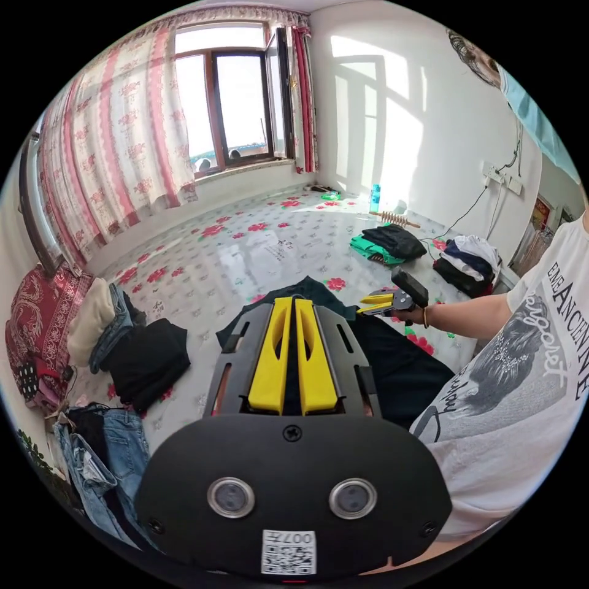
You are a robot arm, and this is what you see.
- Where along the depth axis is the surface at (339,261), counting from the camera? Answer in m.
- It's about 0.826 m away.
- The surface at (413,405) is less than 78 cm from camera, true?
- Yes
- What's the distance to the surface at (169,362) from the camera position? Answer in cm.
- 45.1 cm, roughly.
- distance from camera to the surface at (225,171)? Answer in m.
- It's about 1.231 m away.
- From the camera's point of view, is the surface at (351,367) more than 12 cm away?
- No
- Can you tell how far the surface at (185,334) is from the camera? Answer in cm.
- 57.3 cm, roughly.
